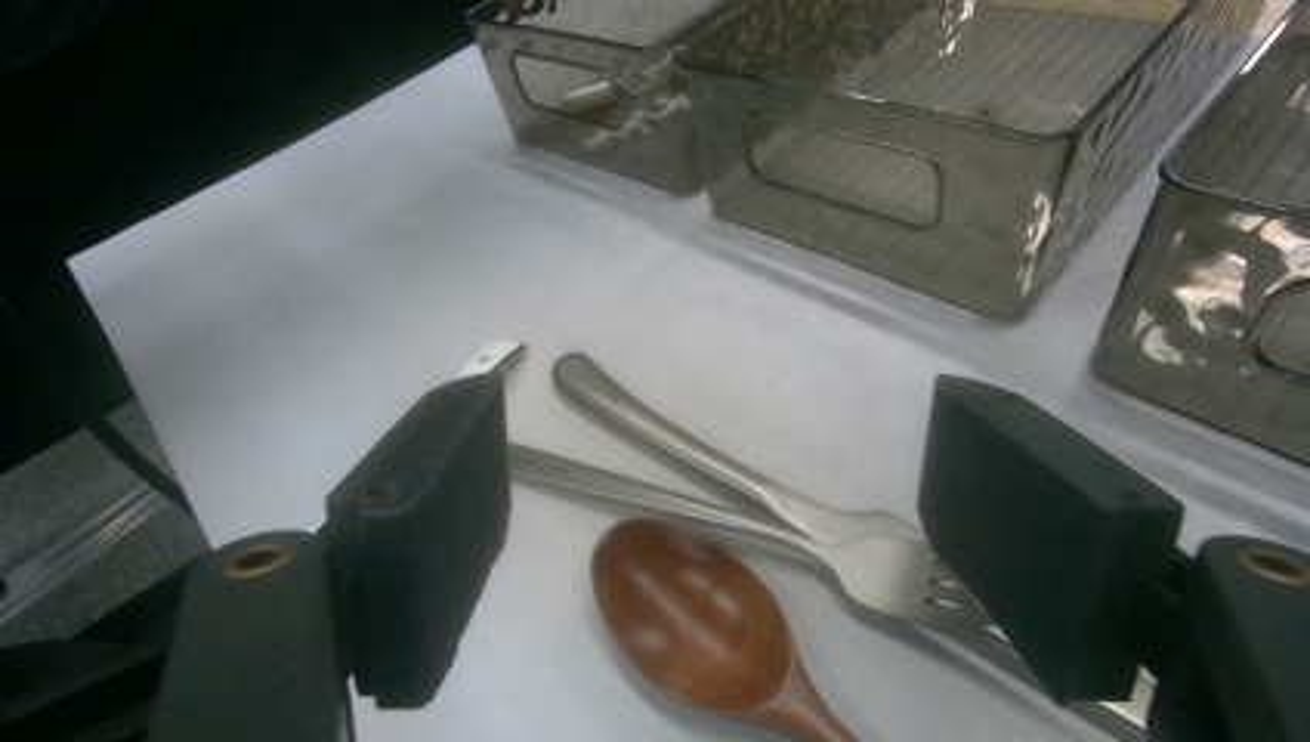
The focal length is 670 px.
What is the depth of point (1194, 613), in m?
0.063
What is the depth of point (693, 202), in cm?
33.8
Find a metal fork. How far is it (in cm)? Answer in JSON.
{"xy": [835, 536], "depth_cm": 20.2}
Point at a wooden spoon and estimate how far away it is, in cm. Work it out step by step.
Pixel: (696, 610)
Edges: (672, 696), (770, 598)
Span in the image = √((770 - 672)² + (696 - 598)²) = 139 px
True span ≈ 3.6 cm
Depth = focal length · true span / span in the image = 670 · 3.6 / 139 = 17.4 cm
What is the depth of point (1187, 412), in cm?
20.2
